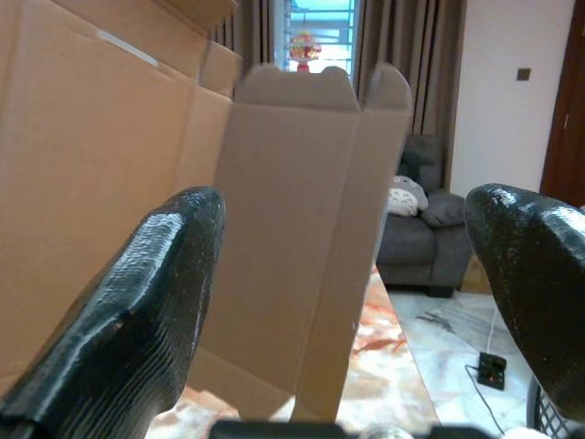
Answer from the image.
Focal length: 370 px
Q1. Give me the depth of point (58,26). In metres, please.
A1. approximately 0.198 metres

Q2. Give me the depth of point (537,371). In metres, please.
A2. approximately 0.072 metres

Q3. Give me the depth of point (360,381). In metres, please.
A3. approximately 0.342 metres

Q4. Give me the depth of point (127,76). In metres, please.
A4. approximately 0.235 metres

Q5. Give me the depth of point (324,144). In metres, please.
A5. approximately 0.269 metres

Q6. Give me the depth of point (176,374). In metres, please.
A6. approximately 0.070 metres

